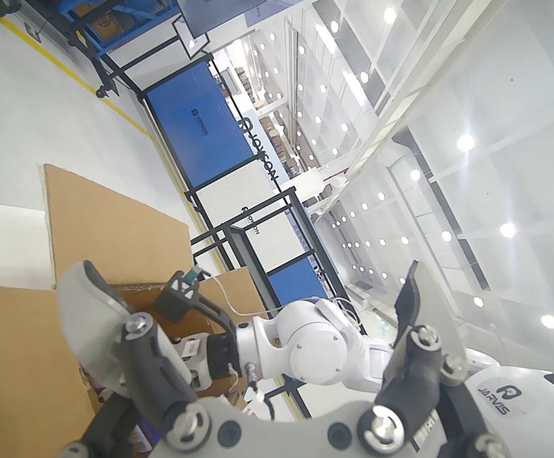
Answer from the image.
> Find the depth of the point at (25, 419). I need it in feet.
0.5 feet
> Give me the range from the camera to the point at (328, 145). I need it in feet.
22.8 feet
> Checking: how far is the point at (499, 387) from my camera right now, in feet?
1.2 feet
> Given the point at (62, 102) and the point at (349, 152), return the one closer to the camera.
the point at (62, 102)
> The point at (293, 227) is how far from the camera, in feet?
11.1 feet
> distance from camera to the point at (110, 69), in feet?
9.4 feet
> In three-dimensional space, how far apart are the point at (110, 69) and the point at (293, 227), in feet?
8.8 feet
